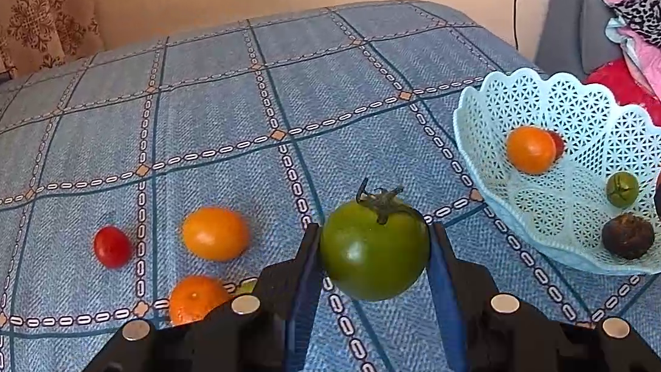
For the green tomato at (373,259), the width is 3.2 cm.
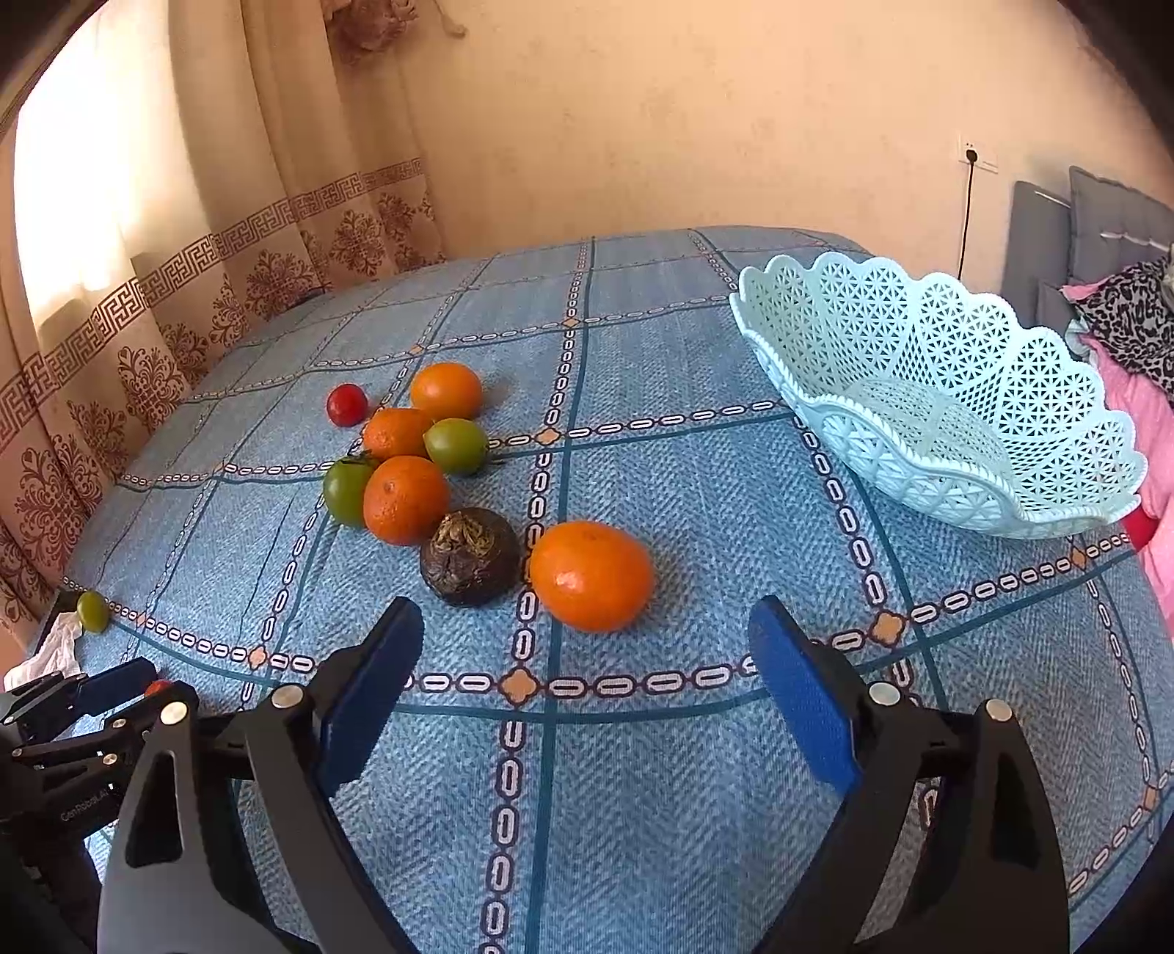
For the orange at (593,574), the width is 4.1 cm.
